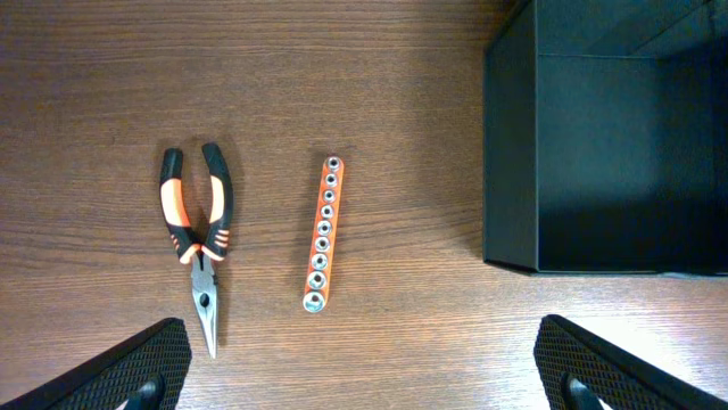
Laterally, the orange socket rail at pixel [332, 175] lies away from the gripper tips by 2.5 cm left.
Measured from the fingertips, the pliers are 22.7 cm away.
